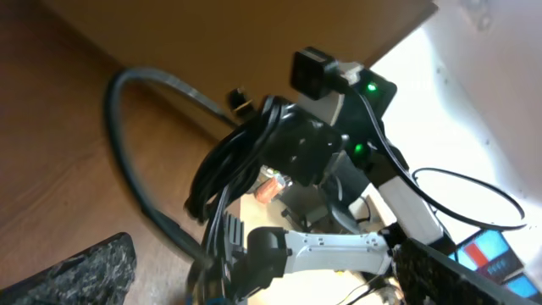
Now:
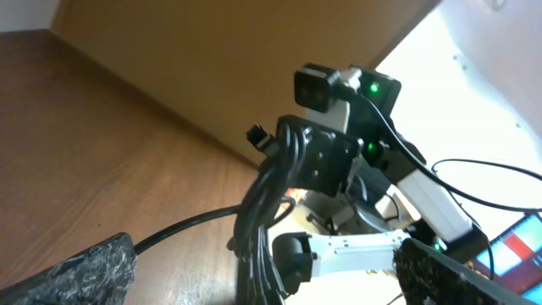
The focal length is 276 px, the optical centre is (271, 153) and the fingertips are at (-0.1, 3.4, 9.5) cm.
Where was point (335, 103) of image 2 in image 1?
[328, 93]
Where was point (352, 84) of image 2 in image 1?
[349, 76]
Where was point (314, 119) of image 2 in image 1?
[304, 105]
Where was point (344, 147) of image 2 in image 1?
[327, 140]
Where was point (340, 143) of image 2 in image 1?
[324, 135]
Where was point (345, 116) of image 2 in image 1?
[335, 109]
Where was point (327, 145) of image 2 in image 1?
[311, 133]
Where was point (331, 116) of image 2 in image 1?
[322, 106]
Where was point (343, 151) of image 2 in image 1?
[326, 143]
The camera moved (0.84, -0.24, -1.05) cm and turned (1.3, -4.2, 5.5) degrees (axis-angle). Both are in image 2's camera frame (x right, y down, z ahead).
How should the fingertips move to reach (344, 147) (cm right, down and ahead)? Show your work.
Same point in image 1: (327, 140)
Lens distortion: small
Corrected for the turn = (327, 140) rotated by (-1.3, 4.2, -5.5) degrees = (347, 140)
Parallax in y = 140 - 147 = -7 px, too small to triangulate
Depth ≈ 30.1 cm
Right of the camera = (x - centre x) × depth / focal length = (344 - 271) × 30.1 / 276 = 8.0 cm
Down from the camera = (y - centre y) × depth / focal length = (147 - 153) × 30.1 / 276 = -0.7 cm
Offset = (right, down, depth) - fingertips = (8.0, -0.7, 30.1) - (-0.1, 3.4, 9.5) = (8.1, -4.1, 20.6) cm
Between the fingers? no
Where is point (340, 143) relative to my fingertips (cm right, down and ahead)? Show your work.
Same point in image 1: (324, 135)
Lens distortion: small
Corrected for the turn = (324, 135) rotated by (-1.3, 4.2, -5.5) degrees = (343, 135)
Parallax in y = 135 - 143 = -8 px, too small to triangulate
Depth ≈ 30.1 cm
Right of the camera = (x - centre x) × depth / focal length = (340 - 271) × 30.1 / 276 = 7.5 cm
Down from the camera = (y - centre y) × depth / focal length = (143 - 153) × 30.1 / 276 = -1.1 cm
Offset = (right, down, depth) - fingertips = (7.5, -1.1, 30.1) - (-0.1, 3.4, 9.5) = (7.6, -4.5, 20.6) cm
Between the fingers? no
